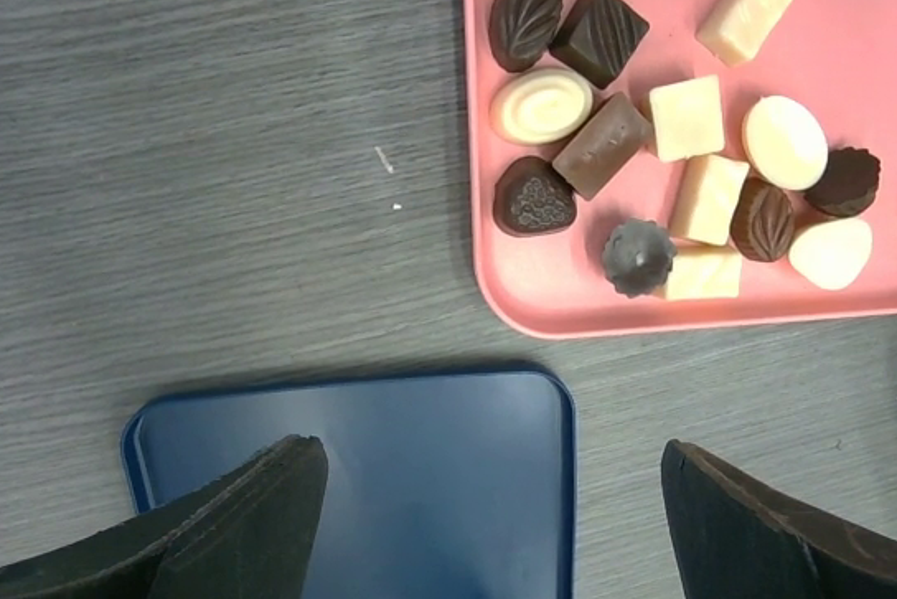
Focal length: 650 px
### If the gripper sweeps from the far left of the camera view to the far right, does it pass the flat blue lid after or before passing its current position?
before

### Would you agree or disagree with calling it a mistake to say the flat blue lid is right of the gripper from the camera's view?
agree

